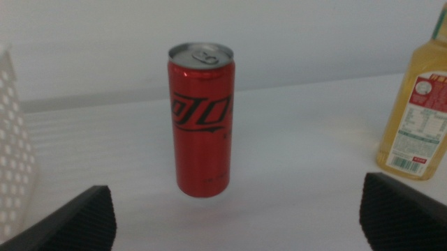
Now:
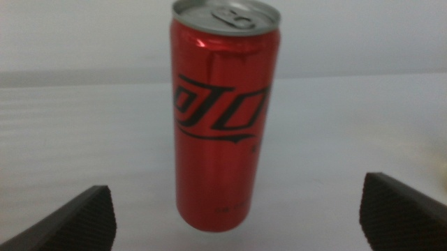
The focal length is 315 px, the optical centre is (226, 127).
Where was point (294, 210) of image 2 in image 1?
[260, 181]
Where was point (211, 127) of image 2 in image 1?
[196, 123]
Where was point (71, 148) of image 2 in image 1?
[95, 151]
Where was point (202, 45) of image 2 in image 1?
[187, 75]
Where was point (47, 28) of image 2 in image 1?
[64, 61]
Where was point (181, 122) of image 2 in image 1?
[177, 122]
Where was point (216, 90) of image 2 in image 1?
[197, 100]
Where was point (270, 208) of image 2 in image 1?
[244, 182]
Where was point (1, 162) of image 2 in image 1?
[44, 164]
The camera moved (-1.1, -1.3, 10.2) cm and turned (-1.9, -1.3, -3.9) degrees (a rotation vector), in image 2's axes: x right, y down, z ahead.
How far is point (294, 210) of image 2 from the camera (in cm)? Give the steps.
In image 1: (260, 181)
Lens distortion: small
With the camera's turn undone = (260, 181) rotated by (1.9, 1.3, 3.9) degrees = (264, 173)
Shift in y = 173 − 210 = -37 px
Pixels from centre = 173 − 127 = 46 px
Depth = (focal length × move down − pixels from centre × move ahead) / shift = (315 × (-1.3) − 46 × 10.2) / (-37) = (-409.5 − 469.2) / (-37) = -878.7 / (-37) = 23.7 cm
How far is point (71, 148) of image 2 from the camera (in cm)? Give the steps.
In image 1: (95, 151)
Lens distortion: small
With the camera's turn undone = (95, 151) rotated by (1.9, 1.3, 3.9) degrees = (103, 132)
Shift in x = 103 − 71 = 32 px
Pixels from centre = 103 − 226 = -123 px
Depth = (focal length × move right − pixels from centre × move ahead) / shift = (315 × (-1.1) − (-123) × 10.2) / 32 = (-346.5 − (-1254.6)) / 32 = 908.1 / 32 = 28.4 cm
